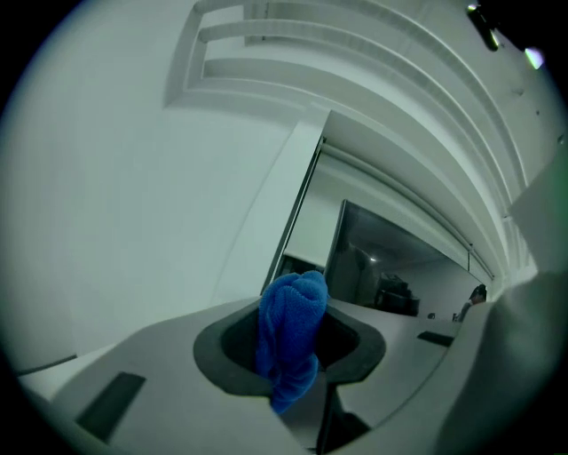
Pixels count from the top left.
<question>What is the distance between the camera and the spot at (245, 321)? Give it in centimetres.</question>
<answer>7.3 cm or so.</answer>
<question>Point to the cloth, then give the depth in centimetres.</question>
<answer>(291, 342), 7.6 cm</answer>
